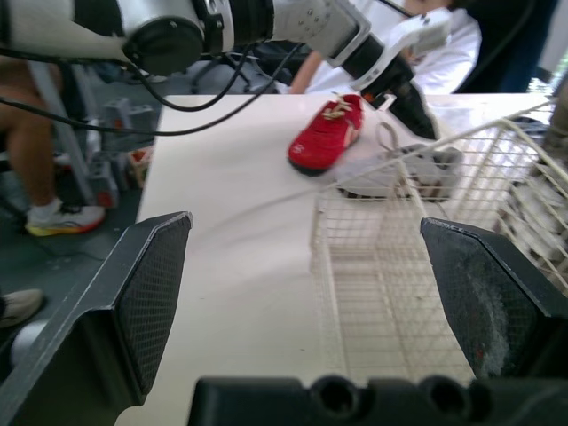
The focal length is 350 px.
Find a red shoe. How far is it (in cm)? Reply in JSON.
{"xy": [332, 132], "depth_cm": 49.4}
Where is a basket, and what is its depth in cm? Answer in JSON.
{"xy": [385, 326], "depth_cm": 31.2}
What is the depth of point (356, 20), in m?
0.356
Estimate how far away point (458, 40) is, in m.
0.863
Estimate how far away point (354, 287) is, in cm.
34.3
